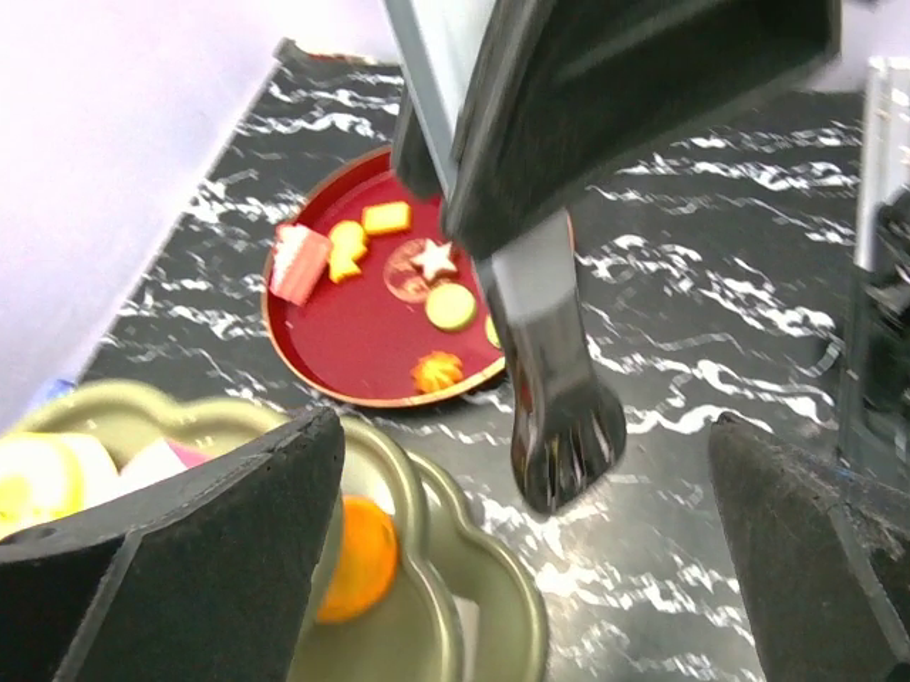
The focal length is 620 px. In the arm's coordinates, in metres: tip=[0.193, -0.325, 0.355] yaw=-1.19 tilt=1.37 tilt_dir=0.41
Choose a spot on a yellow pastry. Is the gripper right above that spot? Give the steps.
Yellow pastry: at (450, 306)
Where the gripper would land: (546, 476)
Gap right in the image ≈ -0.120 m
Gap up in the image ≈ 0.245 m
Image right, in the arm's axes = (cos(yaw), sin(yaw)) = (cos(-1.19), sin(-1.19)) = (0.372, -0.928)
Image up, in the arm's axes = (-sin(yaw), cos(yaw)) = (0.928, 0.372)
Move = gap right × image right + gap up × image up = -0.120 × (0.372, -0.928) + 0.245 × (0.928, 0.372) = (0.183, 0.203) m
Target = tip + move = (0.193, -0.325) + (0.183, 0.203) = (0.376, -0.122) m
Distance to move = √(0.183² + 0.203²) = 0.273 m
Lined up (within 0.02 m)? 0.273 ≥ 0.02, so no
